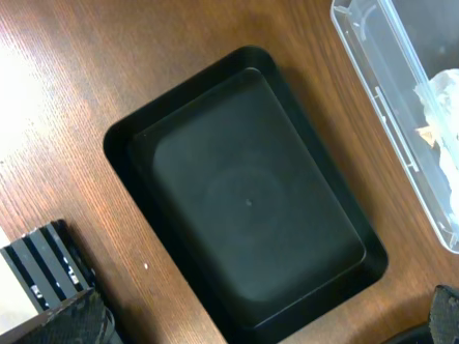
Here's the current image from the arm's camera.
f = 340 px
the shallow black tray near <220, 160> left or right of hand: left
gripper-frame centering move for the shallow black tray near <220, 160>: left: 5 cm / down: 6 cm
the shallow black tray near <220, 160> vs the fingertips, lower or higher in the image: higher
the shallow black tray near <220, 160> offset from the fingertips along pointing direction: 27 cm
